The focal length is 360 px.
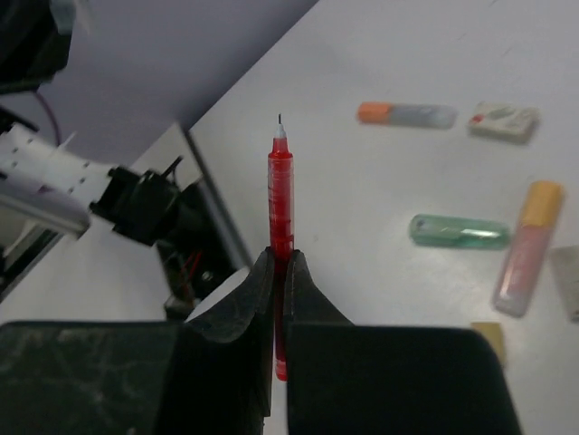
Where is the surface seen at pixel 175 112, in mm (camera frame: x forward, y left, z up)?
(694, 238, 200)

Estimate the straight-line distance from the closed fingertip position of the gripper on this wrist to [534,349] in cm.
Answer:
23.9

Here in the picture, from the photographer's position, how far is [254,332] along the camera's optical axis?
2.83 inches

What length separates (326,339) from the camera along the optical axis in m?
0.033

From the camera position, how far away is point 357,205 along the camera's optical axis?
410mm

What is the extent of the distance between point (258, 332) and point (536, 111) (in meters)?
0.388

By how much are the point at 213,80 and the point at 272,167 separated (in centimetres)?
63.1

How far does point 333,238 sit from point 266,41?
470 mm

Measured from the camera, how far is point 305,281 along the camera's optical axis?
108 mm

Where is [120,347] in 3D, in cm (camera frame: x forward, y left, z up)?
(3.2, 1.6, -1.2)

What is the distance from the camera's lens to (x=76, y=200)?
0.427 m

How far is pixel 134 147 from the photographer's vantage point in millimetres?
698

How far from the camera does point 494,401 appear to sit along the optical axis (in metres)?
0.030

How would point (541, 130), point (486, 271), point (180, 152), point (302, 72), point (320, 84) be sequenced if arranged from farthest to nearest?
point (180, 152) > point (302, 72) > point (320, 84) > point (541, 130) > point (486, 271)

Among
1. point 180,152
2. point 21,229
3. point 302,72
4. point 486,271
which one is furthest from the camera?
point 21,229

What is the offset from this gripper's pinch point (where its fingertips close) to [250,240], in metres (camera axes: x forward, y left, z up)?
(0.326, 0.057, -0.015)

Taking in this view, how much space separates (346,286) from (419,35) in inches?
13.74

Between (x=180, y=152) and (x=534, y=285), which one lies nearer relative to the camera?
(x=534, y=285)

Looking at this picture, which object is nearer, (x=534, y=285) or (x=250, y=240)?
(x=534, y=285)

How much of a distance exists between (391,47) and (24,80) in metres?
0.444

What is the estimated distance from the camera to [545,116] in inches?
13.40

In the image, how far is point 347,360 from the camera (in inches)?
1.25

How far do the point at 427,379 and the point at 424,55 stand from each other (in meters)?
0.500

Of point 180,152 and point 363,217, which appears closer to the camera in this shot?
point 363,217

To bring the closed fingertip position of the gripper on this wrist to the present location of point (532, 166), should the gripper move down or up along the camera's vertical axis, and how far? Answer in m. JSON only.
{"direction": "up", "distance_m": 0.064}

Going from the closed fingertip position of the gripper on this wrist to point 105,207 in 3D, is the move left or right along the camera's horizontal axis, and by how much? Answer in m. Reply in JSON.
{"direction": "left", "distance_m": 0.220}

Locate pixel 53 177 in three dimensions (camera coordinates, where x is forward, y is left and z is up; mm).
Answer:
(435, 302, 47)
